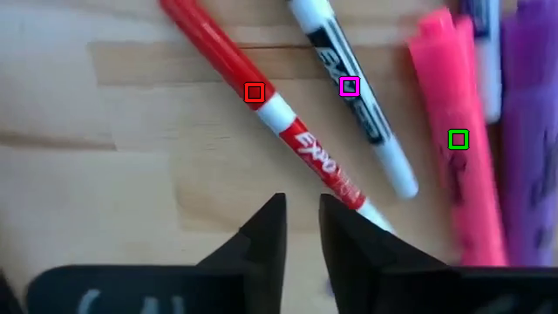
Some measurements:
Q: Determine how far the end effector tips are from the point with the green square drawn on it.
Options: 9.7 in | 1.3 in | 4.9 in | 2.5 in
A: 2.5 in
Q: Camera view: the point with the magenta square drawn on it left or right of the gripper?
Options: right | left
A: right
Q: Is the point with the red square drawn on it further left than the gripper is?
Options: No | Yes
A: Yes
